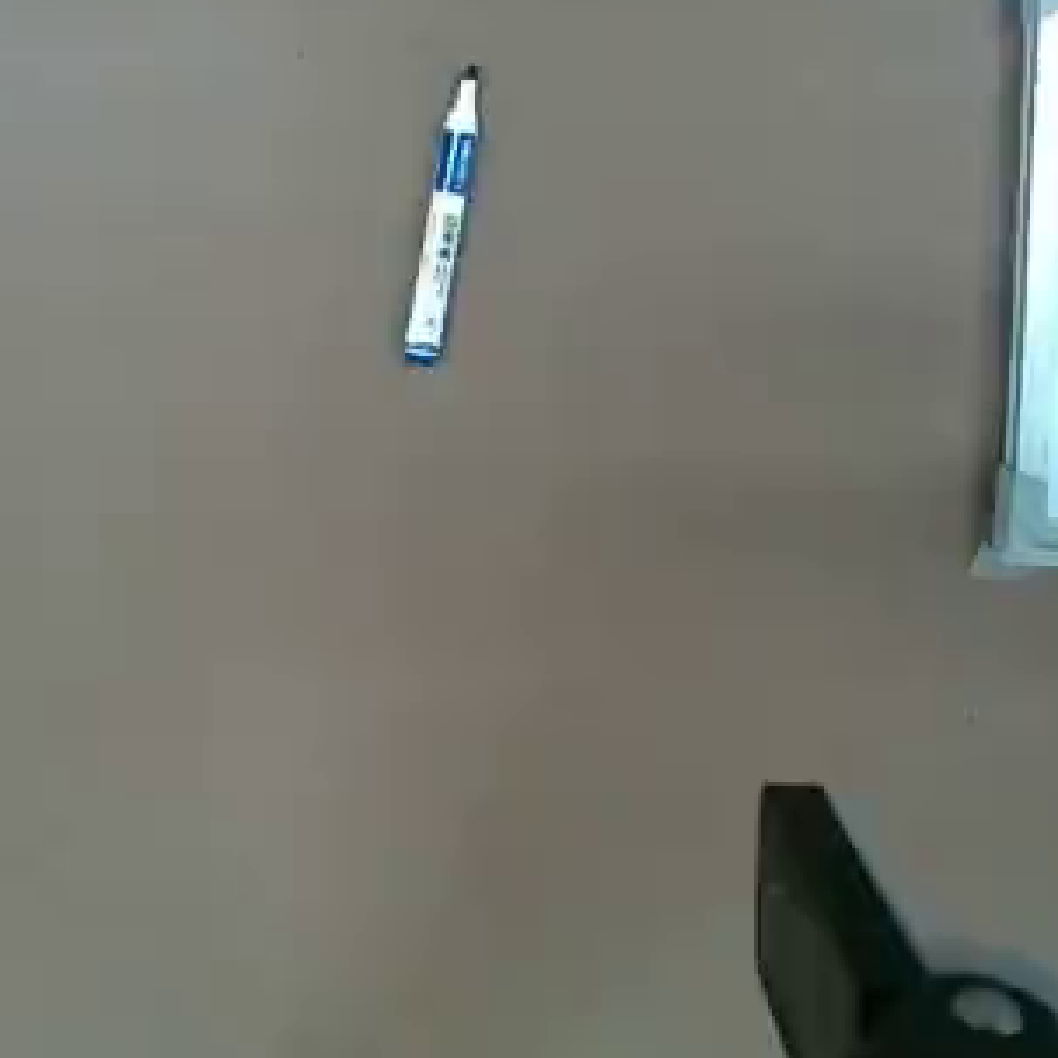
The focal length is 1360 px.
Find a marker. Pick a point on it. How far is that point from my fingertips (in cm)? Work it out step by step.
Where the fingertips would meet: pixel (367, 804), depth ≈ 15.6 cm
Marker: pixel (441, 214), depth ≈ 61.4 cm
Ahead = object depth - fingertip depth = 61.4 - 15.6 = 45.8 cm
Right of the fingertips ≈ 1.0 cm
Down from the fingertips ≈ -11.8 cm
Straight-line distance = √(ahead² + right² + down²) = √(45.8² + 1.0² + (-11.8)²) = 47.3 cm
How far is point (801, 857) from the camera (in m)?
0.12
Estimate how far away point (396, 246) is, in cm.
62.8
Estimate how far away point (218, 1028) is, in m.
0.69
